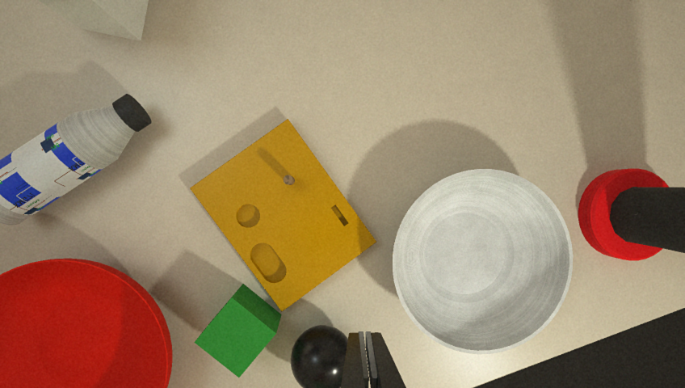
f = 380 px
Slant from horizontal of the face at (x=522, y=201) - 50°
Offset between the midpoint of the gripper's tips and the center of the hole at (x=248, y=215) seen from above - 9.2 centimetres
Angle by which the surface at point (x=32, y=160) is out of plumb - 87°
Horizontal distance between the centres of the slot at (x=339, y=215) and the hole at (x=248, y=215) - 8.4 centimetres
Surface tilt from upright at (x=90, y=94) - 90°
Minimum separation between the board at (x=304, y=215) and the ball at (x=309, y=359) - 2.6 centimetres
